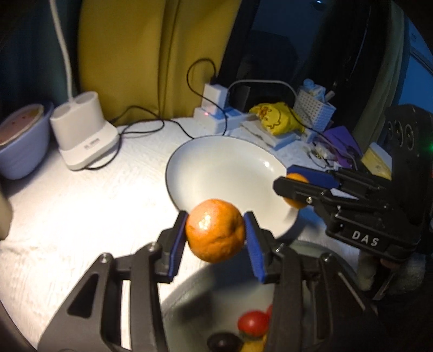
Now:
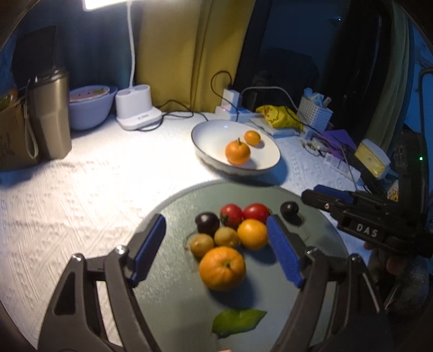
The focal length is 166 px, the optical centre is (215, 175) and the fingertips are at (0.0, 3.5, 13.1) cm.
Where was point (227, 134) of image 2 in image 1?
[216, 160]
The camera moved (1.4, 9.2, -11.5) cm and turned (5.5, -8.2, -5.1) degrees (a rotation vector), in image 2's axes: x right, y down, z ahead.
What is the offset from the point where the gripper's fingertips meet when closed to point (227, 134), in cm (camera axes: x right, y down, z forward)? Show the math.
In image 1: (216, 160)
Lens distortion: small
Corrected for the turn = (216, 160) rotated by (-5.5, 8.2, 5.1) degrees = (241, 177)
Disparity in y = 177 − 134 = 43 px
Pixels from centre = 177 − 175 = 2 px
Depth = (focal length × move down − pixels from centre × move ahead) / disparity = (166 × 9.2 − 2 × (-11.5)) / 43 = (1527.2 − (-23)) / 43 = 1550.2 / 43 = 36.1 cm
Right of the camera ≈ 2.7 cm
Down from the camera ≈ -9.1 cm
Offset = (right, down, depth) − fingertips = (2.7, -9.1, 36.1) − (0.0, 3.5, 13.1) = (2.7, -12.6, 23.0) cm
Would closing now pinch that exact spot? no
